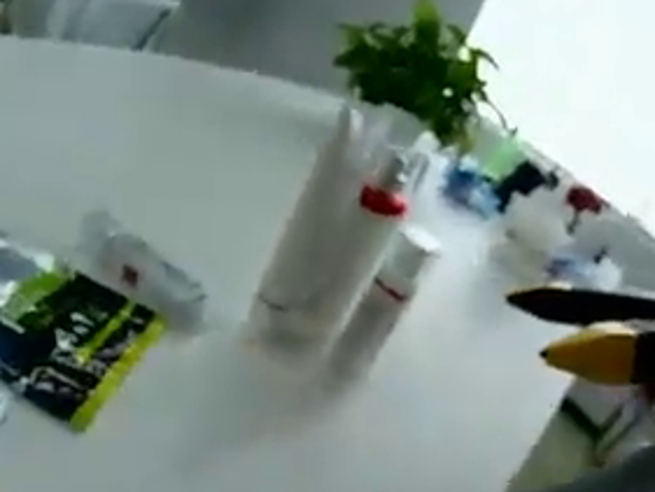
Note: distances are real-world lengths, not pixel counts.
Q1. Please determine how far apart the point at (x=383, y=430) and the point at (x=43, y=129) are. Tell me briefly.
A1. ~508 millimetres

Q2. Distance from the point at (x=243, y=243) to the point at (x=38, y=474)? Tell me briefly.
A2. 317 millimetres or so.

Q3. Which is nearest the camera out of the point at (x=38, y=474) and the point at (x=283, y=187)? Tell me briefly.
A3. Closer: the point at (x=38, y=474)

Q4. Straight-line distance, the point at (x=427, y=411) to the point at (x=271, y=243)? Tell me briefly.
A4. It comes to 232 millimetres.

